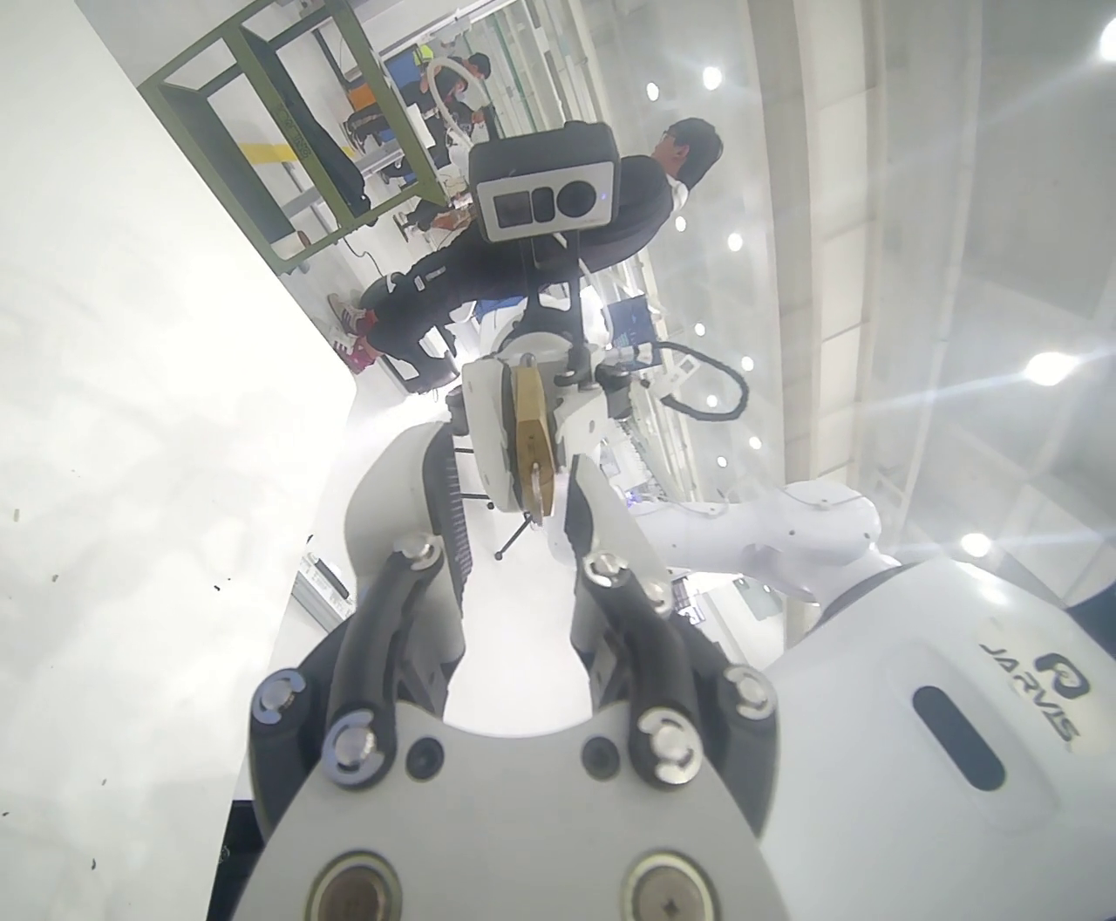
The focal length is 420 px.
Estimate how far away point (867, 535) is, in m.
0.437
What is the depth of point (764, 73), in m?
2.854
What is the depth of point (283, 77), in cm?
128.7
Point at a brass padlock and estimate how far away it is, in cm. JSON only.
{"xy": [531, 428], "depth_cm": 13.8}
